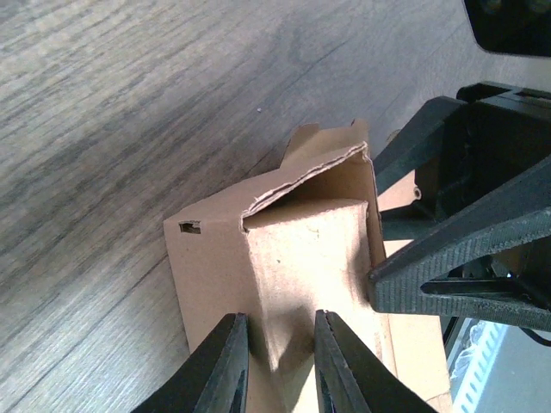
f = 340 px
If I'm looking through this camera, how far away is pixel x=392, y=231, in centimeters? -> From the lens, pixel x=392, y=231 is about 15.5 centimeters away.
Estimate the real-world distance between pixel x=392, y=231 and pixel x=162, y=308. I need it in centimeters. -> The distance from pixel x=392, y=231 to pixel x=162, y=308 is 11.4 centimeters.
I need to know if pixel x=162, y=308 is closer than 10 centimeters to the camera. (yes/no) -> no
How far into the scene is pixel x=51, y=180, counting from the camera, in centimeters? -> The camera is separated from pixel x=51, y=180 by 13.7 centimeters.
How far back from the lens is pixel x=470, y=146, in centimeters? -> The depth of pixel x=470, y=146 is 14.7 centimeters.
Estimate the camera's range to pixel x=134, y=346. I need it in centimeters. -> Pixel x=134, y=346 sits 15.3 centimeters from the camera.
